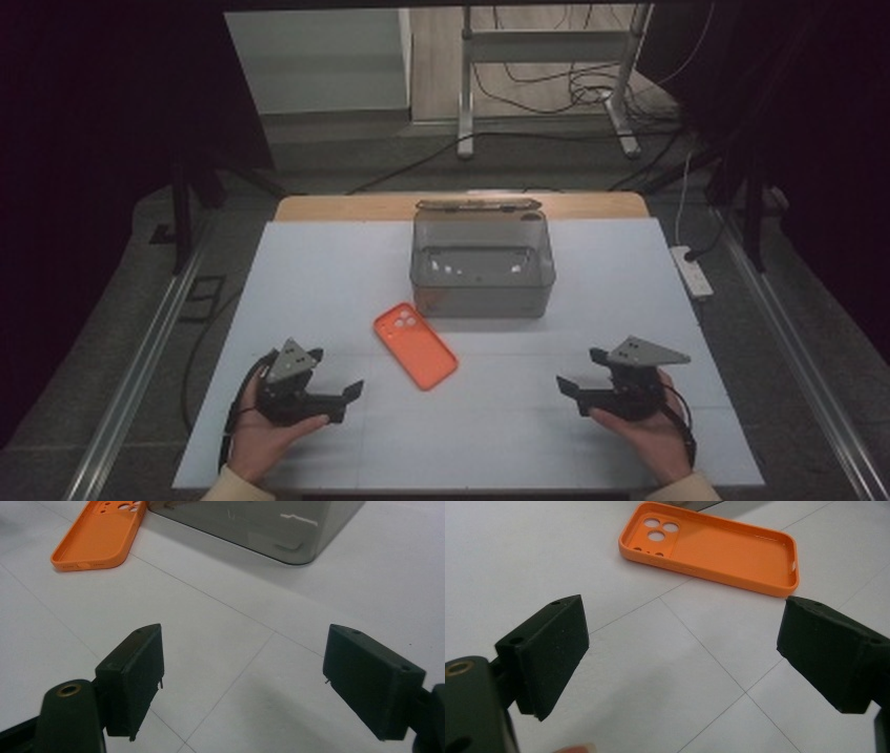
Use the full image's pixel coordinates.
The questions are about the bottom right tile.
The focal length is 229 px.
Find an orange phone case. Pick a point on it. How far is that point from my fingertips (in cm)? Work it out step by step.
Where the fingertips would meet: at (677, 617), depth ≈ 10.8 cm
Orange phone case: at (715, 545), depth ≈ 21.2 cm
Ahead = object depth - fingertip depth = 21.2 - 10.8 = 10.4 cm
Right of the fingertips ≈ 4.0 cm
Down from the fingertips ≈ -7.1 cm
Total distance = √(ahead² + right² + down²) = √(10.4² + 4.0² + (-7.1)²) = 13.2 cm
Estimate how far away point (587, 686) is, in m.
0.14
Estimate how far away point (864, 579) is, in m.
0.21
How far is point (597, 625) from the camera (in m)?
0.16
